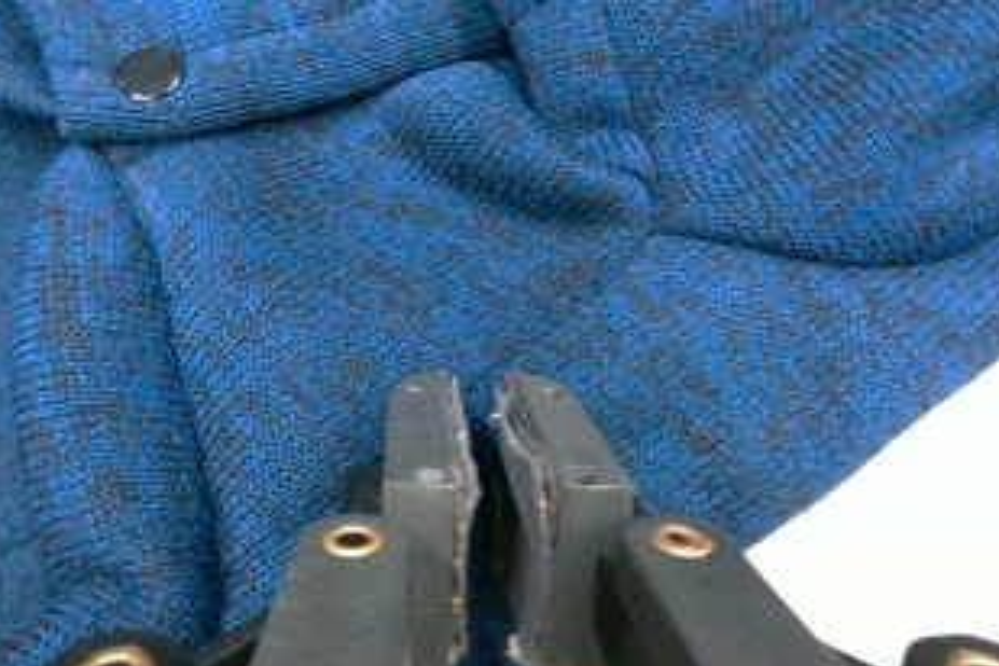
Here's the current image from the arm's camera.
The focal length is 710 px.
Input: In an unaltered print of this photo, which half, left or right, should you tell a friend to check for the knit?
Output: Left
Input: Does the knit fall inside the right half of the frame?
Output: No
